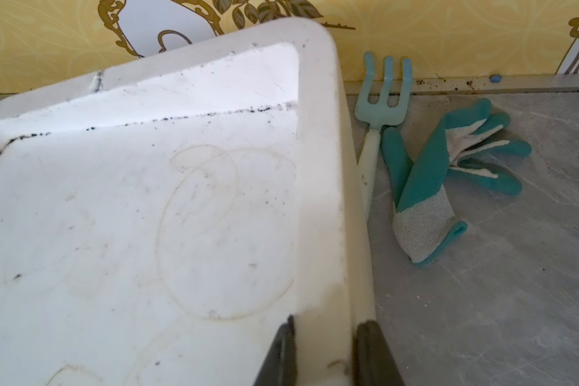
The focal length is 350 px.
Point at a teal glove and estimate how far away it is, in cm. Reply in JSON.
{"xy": [464, 136], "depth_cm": 37.0}
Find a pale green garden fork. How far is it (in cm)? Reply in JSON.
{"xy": [378, 115], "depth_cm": 43.1}
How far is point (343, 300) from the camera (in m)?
0.10
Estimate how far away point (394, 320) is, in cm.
32.8
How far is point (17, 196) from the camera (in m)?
0.19
